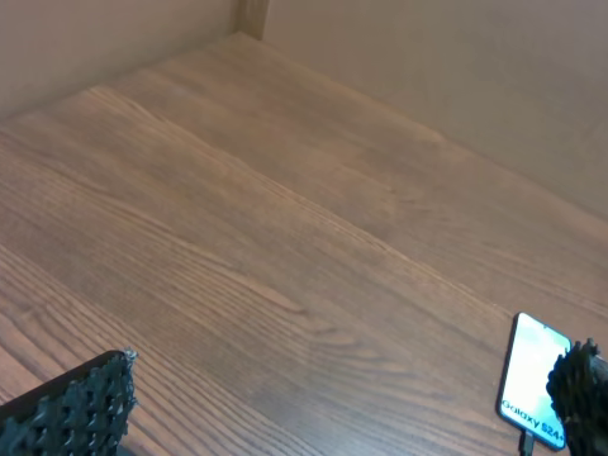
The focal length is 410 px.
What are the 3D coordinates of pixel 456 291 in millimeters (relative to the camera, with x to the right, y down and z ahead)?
(204, 85, 535)

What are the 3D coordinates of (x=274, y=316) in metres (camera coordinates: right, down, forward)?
(-0.031, 0.095, 0.449)

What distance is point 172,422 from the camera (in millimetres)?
357

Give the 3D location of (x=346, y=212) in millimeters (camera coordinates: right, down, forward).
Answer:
(62, -23, 591)

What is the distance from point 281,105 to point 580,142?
0.548m

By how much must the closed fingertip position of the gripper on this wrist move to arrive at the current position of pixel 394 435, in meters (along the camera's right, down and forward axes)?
(0.082, 0.166, 0.295)

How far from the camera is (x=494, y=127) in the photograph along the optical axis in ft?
2.523

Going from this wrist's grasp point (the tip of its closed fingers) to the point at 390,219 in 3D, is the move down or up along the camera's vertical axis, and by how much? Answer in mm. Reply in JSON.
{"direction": "up", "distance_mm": 46}

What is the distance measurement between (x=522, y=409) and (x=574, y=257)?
338 mm

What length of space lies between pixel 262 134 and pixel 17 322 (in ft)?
1.370

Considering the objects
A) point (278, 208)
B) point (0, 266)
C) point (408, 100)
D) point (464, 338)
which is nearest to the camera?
point (0, 266)

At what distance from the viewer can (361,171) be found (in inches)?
26.29

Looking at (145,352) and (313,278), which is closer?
(145,352)

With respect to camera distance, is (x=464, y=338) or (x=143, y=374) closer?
(x=143, y=374)

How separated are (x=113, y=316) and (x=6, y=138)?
0.300 metres

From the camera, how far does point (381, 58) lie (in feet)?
2.626

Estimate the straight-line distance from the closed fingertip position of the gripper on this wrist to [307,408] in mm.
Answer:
325

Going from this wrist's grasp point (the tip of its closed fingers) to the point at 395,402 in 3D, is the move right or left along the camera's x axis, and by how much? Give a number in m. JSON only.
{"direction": "right", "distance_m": 0.088}

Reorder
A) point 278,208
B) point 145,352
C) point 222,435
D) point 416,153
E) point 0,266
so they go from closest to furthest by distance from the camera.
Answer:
1. point 222,435
2. point 145,352
3. point 0,266
4. point 278,208
5. point 416,153

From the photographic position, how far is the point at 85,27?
61.2cm

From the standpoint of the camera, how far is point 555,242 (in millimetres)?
663

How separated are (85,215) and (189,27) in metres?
0.484

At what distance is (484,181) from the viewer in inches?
29.09

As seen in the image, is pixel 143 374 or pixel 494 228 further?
pixel 494 228

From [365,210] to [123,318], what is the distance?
0.347m

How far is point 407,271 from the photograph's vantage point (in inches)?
21.24

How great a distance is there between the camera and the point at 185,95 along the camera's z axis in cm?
69.5
